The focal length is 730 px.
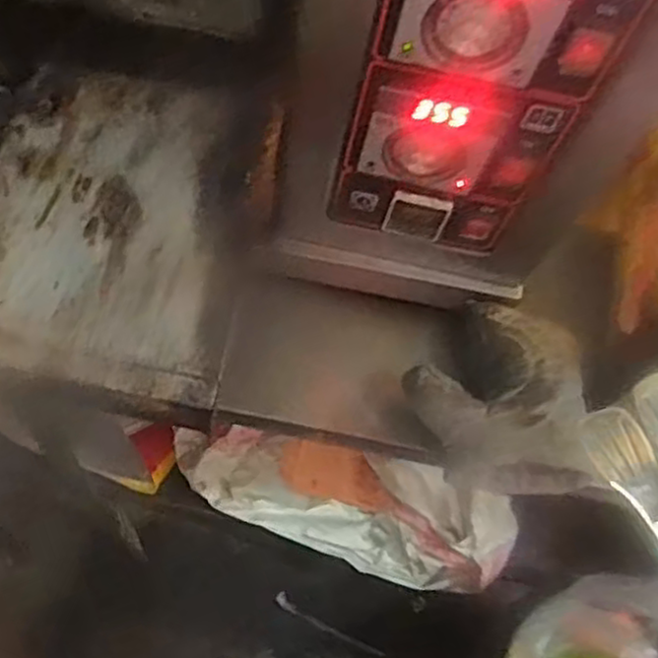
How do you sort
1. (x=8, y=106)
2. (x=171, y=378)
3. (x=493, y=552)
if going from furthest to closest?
(x=493, y=552)
(x=8, y=106)
(x=171, y=378)

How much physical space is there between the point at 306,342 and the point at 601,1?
46.1 centimetres

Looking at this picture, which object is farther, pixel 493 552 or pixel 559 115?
pixel 493 552

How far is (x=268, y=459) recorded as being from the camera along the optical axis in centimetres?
118.8

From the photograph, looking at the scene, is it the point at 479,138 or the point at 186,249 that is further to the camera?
the point at 479,138

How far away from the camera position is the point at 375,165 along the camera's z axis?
1.973 feet

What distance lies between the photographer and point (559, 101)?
1.750 feet

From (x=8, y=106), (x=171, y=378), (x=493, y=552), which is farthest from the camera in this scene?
(x=493, y=552)

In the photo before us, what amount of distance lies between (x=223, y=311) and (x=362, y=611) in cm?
99.4

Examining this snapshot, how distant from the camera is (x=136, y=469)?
1136mm

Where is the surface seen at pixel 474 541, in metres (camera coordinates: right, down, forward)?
(0.207, 0.310, 1.059)

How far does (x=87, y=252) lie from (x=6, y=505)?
0.780m

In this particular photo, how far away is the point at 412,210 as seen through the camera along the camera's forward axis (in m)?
0.653

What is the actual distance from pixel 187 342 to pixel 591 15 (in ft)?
0.991

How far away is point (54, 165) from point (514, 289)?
442mm

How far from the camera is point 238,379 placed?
2.696 ft

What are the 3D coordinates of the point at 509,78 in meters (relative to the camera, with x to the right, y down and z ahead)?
(0.110, -0.155, 0.512)

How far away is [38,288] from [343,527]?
2.595ft

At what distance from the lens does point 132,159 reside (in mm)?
534

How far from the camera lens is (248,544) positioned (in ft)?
4.278

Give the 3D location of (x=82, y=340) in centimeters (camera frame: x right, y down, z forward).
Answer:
(-16.3, 0.8, 46.5)

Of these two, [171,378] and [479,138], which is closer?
[171,378]

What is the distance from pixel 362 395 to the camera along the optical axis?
75.7cm
